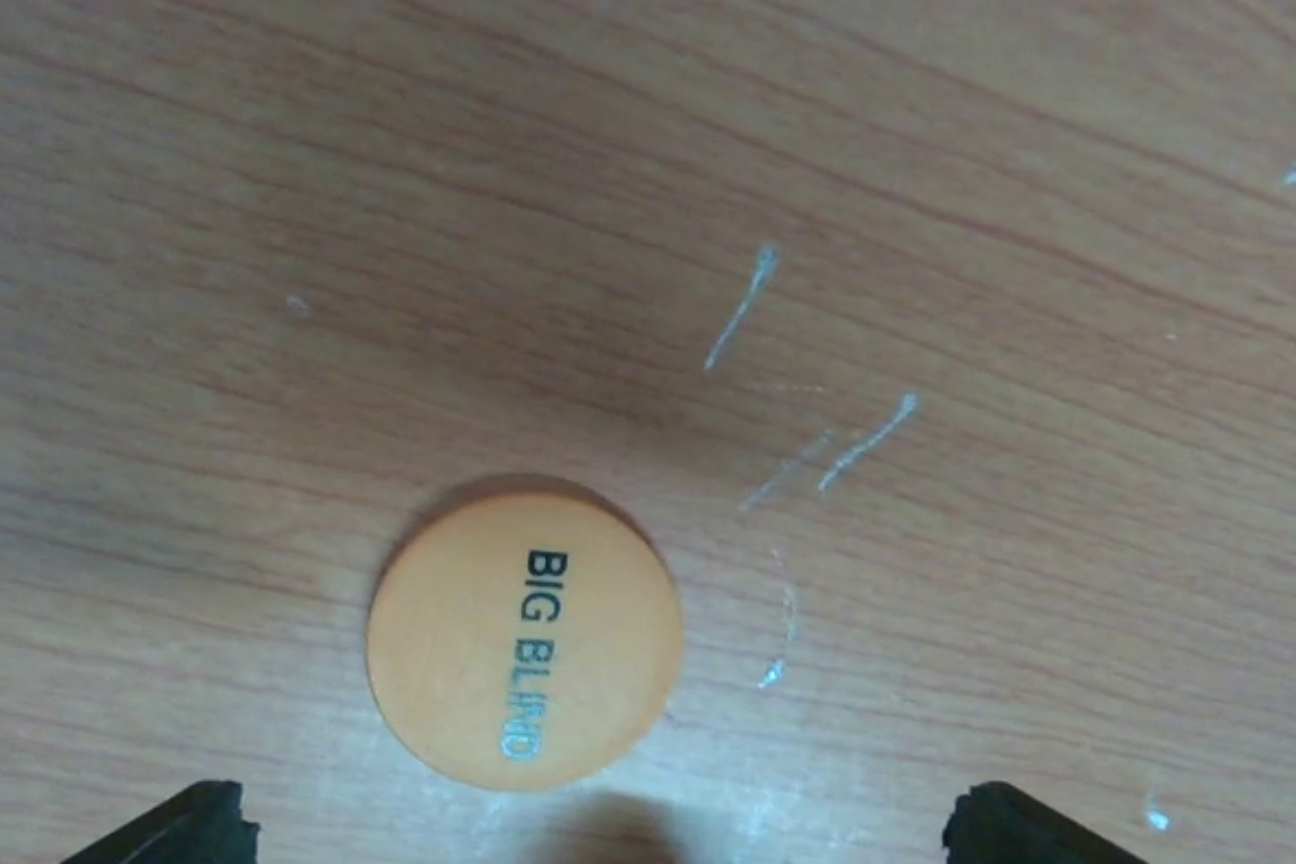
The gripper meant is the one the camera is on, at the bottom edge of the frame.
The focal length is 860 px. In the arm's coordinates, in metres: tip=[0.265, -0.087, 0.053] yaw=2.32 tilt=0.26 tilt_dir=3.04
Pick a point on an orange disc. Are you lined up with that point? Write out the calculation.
Orange disc: at (522, 633)
Spot straight below the gripper: (551, 684)
Error right in the image ≈ -0.005 m
Error up in the image ≈ 0.008 m
Image right, in the arm's axes = (cos(yaw), sin(yaw)) = (cos(2.32), sin(2.32)) = (-0.681, 0.732)
Image up, in the arm's axes = (-sin(yaw), cos(yaw)) = (-0.732, -0.681)
Move = error right × image right + error up × image up = -0.005 × (-0.681, 0.732) + 0.008 × (-0.732, -0.681) = (-0.002, -0.009) m
Target = tip + move = (0.265, -0.087) + (-0.002, -0.009) = (0.263, -0.096) m
Distance to move = √((-0.002)² + (-0.009)²) = 0.009 m
Lined up (within 0.02 m)? 0.009 < 0.02, so yes
